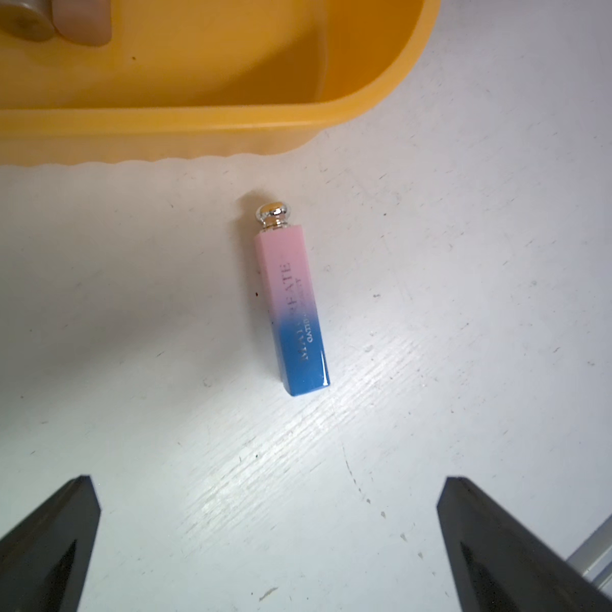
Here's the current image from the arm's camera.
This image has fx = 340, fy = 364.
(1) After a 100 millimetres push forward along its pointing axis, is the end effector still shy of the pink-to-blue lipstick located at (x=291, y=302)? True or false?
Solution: false
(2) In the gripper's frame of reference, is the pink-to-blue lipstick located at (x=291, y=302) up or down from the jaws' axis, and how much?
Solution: up 2.1 centimetres
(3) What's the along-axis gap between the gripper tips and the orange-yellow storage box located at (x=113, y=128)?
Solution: 3.8 centimetres
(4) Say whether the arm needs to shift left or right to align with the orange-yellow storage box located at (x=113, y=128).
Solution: left
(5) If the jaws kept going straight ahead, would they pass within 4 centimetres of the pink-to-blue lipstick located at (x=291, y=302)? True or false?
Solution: true
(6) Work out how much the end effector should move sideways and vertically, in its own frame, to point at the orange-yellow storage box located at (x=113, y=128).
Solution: left 4.4 centimetres; up 8.5 centimetres
